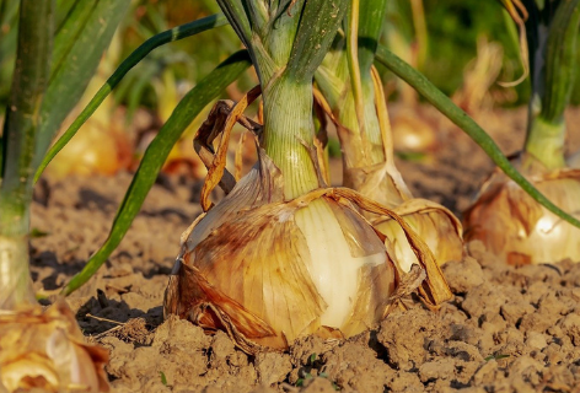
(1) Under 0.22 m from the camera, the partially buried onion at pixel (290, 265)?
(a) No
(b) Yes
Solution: (a)
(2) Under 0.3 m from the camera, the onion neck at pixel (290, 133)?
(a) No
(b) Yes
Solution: (a)
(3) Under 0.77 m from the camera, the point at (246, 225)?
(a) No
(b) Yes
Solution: (b)
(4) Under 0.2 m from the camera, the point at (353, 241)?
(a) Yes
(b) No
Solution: (b)
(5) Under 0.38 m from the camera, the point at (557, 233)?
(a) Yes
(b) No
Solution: (b)
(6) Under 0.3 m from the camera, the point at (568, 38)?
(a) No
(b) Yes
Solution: (a)
